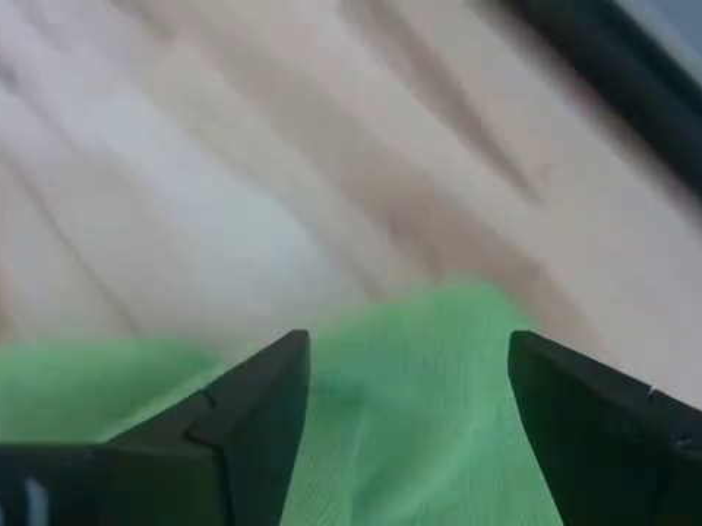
Tell me the distance from the camera to the spot at pixel 445,389.
15.0 cm
What's the camera depth reading for the spot at pixel 135,322?
15.2 cm
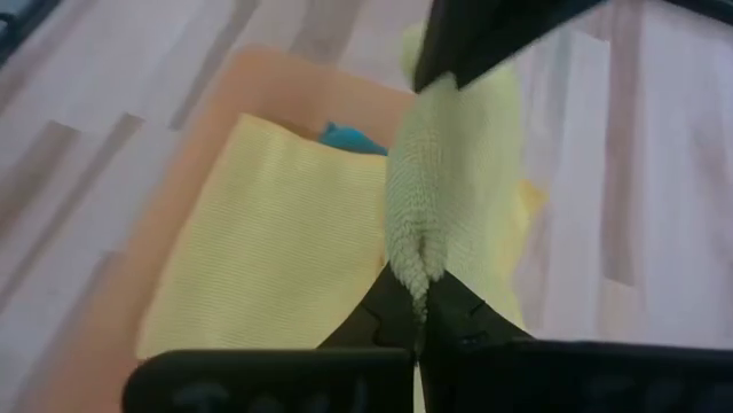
Tell me the distance from the camera to the spot at pixel 406,299.
7.8 cm
What's the camera depth reading for the spot at pixel 321,78?
32.0 cm
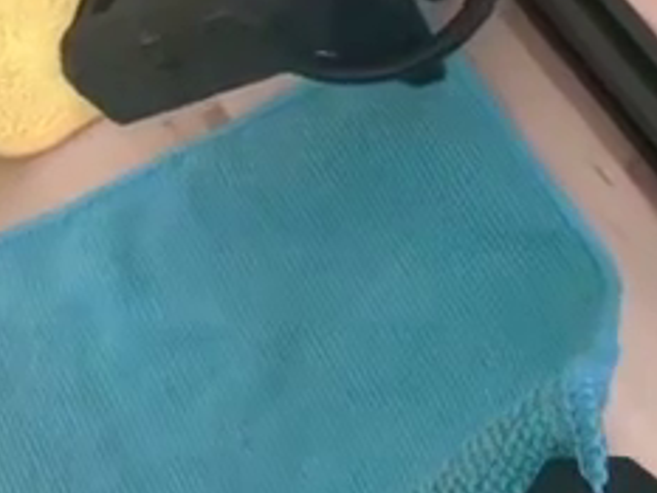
Tell me the distance from the camera to the spot at pixel 286,176.
29.0 cm
What's the camera depth reading for the spot at pixel 444,119?
28.7 cm
